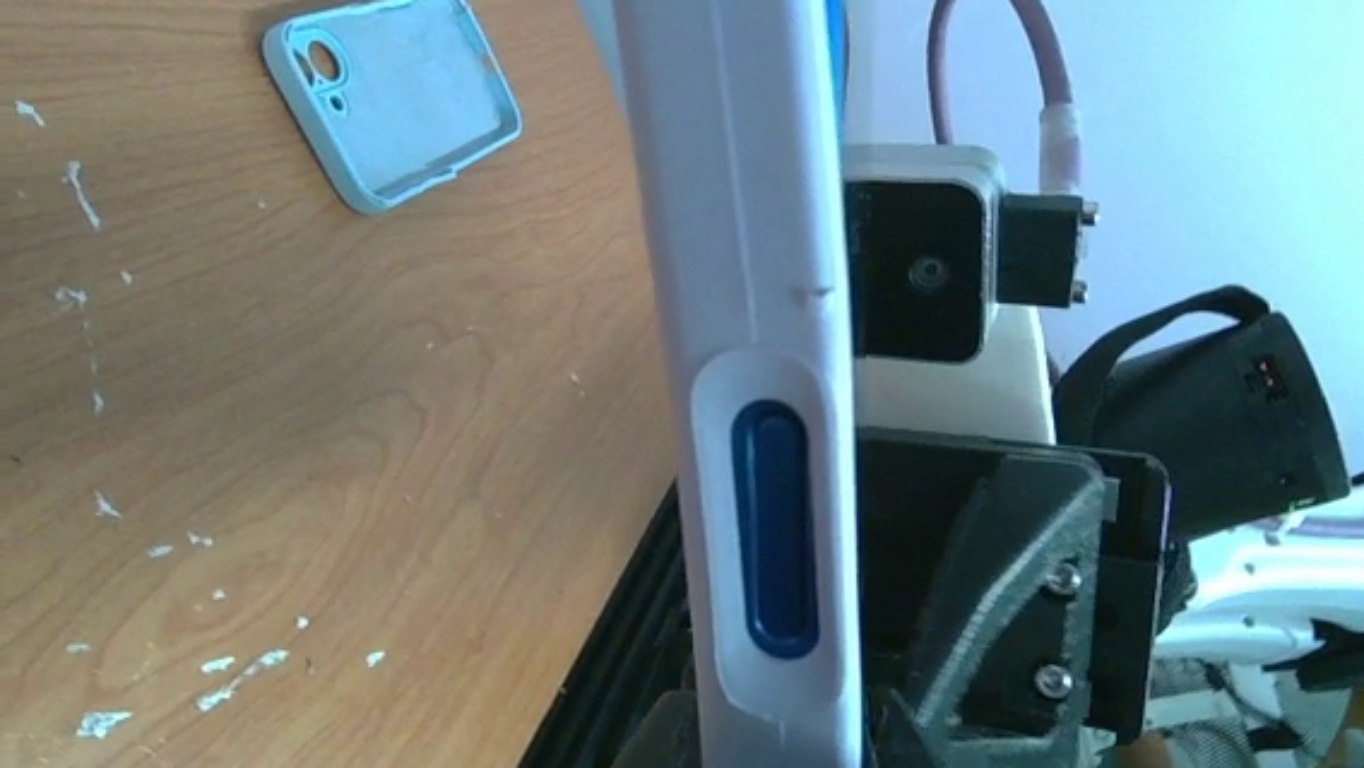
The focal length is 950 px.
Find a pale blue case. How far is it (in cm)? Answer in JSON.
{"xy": [414, 104], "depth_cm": 41.5}
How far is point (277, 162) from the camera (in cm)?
33.6
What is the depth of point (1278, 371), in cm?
25.2
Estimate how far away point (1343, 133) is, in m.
0.617
